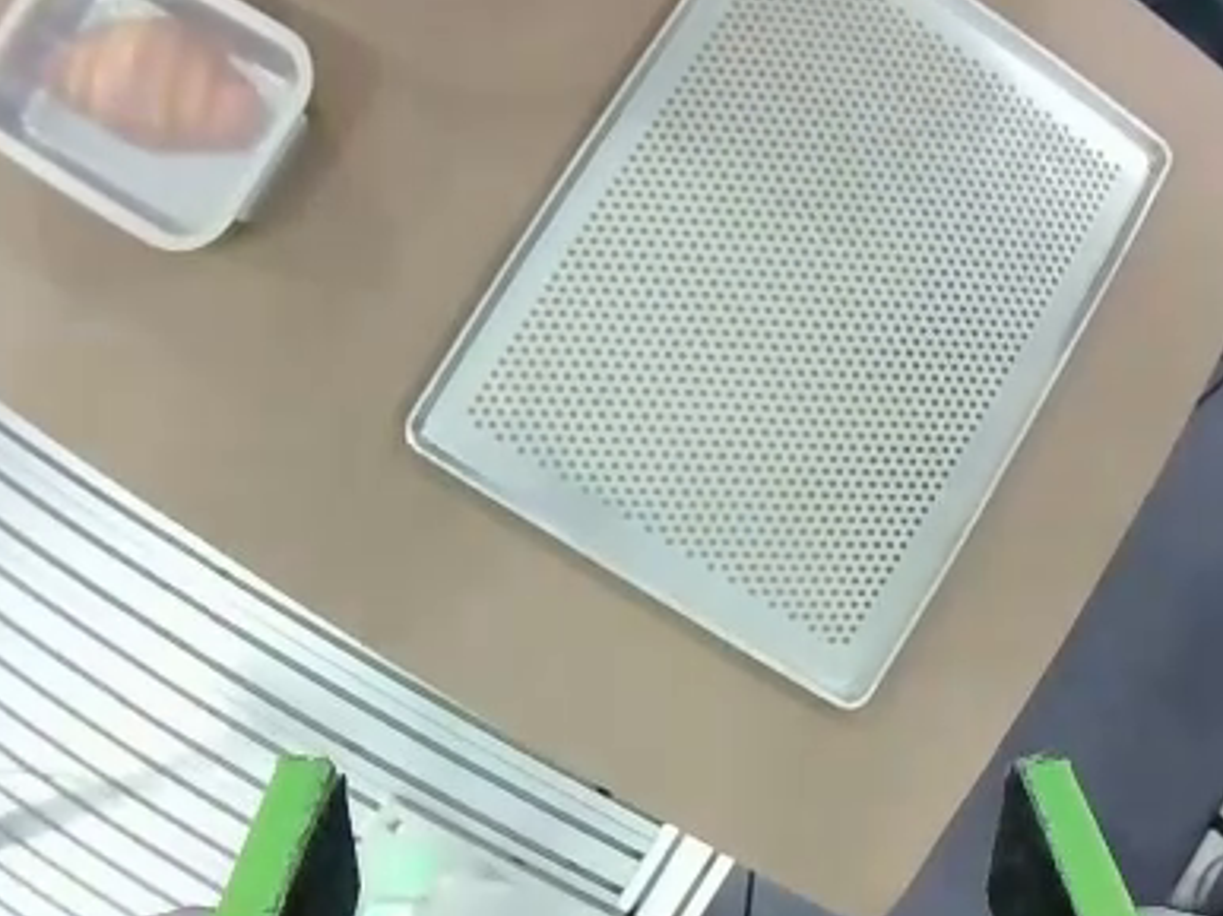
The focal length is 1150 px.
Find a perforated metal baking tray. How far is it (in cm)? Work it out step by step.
Location: (809, 286)
Endpoints: (579, 149), (1026, 432)
Size in pixels = sqrt((1026 - 579)^2 + (432 - 149)^2) = 529 px
Actual size: about 30.9 cm
Depth = focal length * actual size / size in pixels = 1150 * 30.9 / 529 = 67.2 cm
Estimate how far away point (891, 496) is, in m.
0.66
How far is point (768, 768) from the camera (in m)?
0.66
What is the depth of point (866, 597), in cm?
65.8
